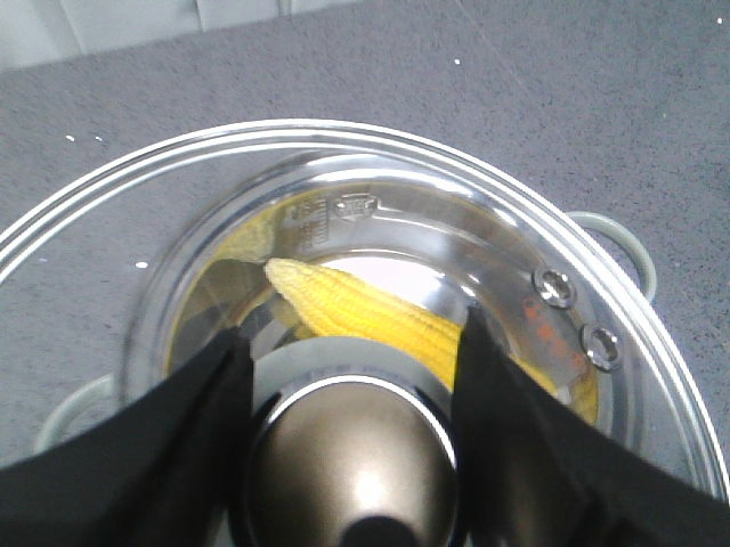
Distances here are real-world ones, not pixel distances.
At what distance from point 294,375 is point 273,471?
2.3cm

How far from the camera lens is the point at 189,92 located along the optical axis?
528 millimetres

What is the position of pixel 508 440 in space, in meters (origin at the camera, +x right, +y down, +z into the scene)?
(0.024, 0.032, 0.093)

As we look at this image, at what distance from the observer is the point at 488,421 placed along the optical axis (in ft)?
0.337

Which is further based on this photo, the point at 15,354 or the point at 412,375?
the point at 15,354

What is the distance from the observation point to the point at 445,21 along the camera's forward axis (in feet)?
1.991

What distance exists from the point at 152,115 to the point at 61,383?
0.821 feet

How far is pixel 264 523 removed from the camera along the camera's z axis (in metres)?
0.096

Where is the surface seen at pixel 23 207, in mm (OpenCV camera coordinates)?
(-273, -32, 449)

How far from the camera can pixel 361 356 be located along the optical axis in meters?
0.119

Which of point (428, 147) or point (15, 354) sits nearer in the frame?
point (428, 147)

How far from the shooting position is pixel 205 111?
0.516 metres

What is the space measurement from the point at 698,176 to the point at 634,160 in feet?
0.184

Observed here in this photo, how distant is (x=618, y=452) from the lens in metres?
0.078

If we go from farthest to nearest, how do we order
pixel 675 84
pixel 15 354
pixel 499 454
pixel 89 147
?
pixel 675 84 → pixel 89 147 → pixel 15 354 → pixel 499 454

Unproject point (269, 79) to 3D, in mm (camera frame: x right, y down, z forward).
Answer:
(-93, -164, 544)

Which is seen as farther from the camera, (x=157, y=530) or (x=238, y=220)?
(x=238, y=220)

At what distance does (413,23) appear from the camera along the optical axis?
1.977ft

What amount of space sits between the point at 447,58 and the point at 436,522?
0.539m

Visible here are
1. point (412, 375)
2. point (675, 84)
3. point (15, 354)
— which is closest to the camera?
point (412, 375)

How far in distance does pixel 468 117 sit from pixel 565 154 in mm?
94

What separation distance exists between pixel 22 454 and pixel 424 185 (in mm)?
319

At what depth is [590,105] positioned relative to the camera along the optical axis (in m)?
0.545
